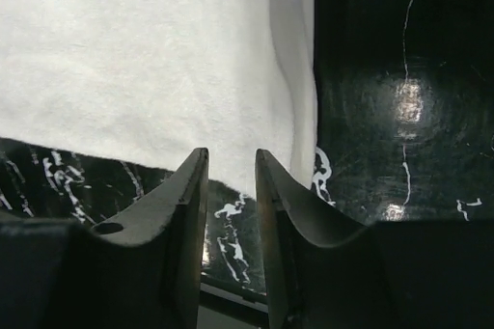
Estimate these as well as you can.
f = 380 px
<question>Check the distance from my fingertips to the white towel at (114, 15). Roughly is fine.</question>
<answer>0.12 meters</answer>
